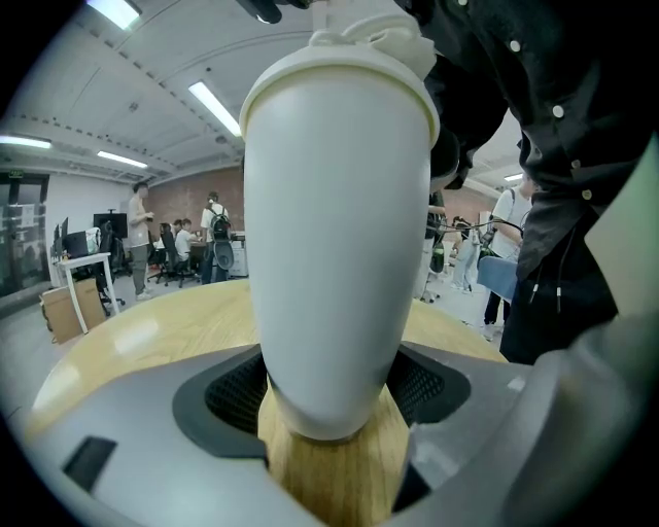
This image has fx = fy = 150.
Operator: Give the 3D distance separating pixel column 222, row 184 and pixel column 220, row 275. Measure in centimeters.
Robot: I get 232.1 cm.
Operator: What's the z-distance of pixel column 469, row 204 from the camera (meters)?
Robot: About 3.346 m from the camera.
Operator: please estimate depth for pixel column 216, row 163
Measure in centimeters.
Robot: About 295.5 cm from the camera.
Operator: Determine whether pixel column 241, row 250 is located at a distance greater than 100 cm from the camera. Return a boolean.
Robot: true
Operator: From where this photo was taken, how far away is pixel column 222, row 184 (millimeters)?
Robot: Looks like 3103 mm.
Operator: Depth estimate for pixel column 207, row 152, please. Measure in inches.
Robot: It's 105.8 in away.
